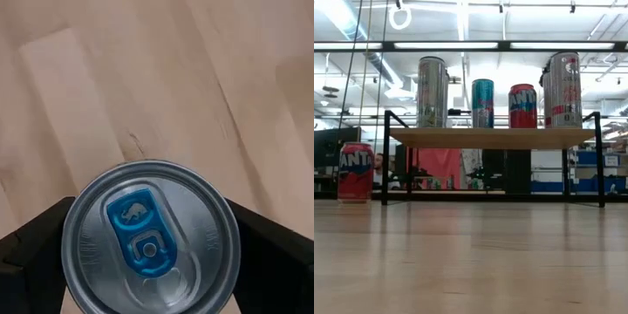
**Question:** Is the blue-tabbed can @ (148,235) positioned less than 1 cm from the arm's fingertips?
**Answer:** No.

